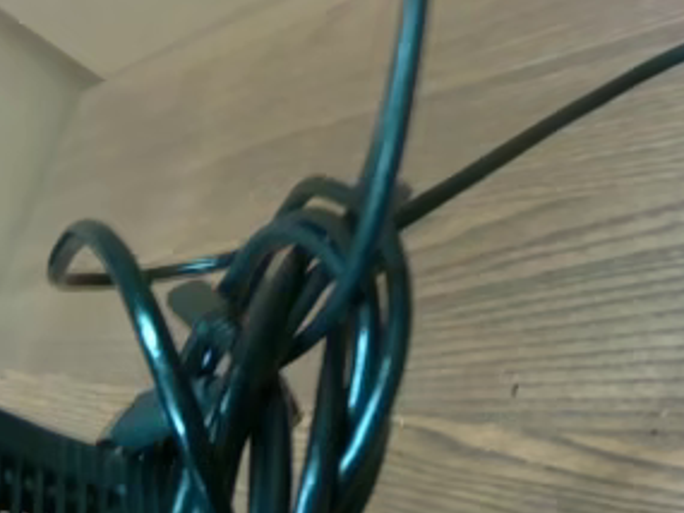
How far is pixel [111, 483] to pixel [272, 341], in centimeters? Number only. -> 5.7
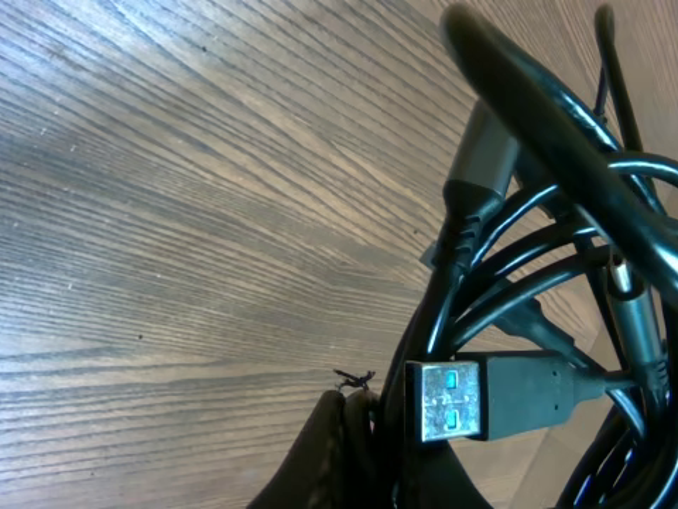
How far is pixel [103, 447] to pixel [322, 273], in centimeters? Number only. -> 17.4
